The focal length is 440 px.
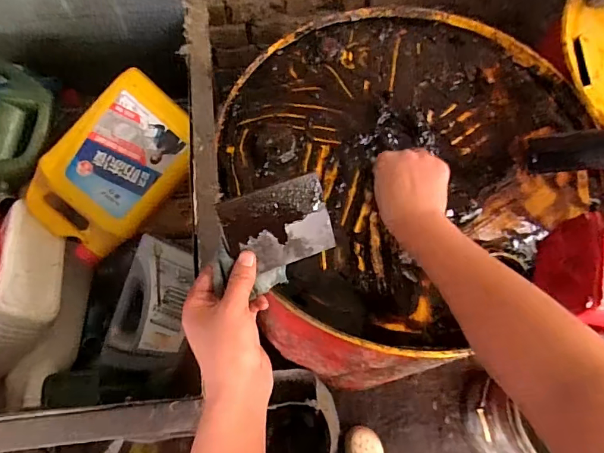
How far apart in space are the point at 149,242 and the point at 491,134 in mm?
535

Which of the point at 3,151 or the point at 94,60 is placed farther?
the point at 94,60

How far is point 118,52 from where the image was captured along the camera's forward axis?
2.906 feet

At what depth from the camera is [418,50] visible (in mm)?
735

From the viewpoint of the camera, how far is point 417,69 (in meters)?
0.721

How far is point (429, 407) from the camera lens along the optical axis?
51.76 inches

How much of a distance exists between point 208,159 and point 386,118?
0.300m

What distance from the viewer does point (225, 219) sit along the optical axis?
381mm

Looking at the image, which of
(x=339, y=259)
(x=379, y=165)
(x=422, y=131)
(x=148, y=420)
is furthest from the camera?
(x=422, y=131)

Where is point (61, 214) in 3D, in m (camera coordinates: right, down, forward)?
(-0.398, -0.020, 0.714)

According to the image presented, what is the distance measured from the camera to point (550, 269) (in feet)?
1.463

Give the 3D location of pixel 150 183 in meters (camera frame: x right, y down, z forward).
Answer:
(-0.242, -0.068, 0.694)

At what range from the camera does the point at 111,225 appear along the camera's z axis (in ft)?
2.233

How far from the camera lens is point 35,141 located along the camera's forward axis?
69.6 cm

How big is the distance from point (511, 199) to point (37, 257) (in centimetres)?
69.6

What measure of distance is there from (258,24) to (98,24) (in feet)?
1.080

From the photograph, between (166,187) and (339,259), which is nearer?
(339,259)

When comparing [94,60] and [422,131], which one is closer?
[422,131]

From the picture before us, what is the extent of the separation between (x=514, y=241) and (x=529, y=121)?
20.5cm

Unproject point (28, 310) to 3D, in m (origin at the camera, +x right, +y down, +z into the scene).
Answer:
(-0.384, 0.117, 0.604)

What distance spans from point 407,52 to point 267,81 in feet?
0.769

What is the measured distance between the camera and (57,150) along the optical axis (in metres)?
0.659

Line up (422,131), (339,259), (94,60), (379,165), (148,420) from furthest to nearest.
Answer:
(94,60), (422,131), (339,259), (379,165), (148,420)
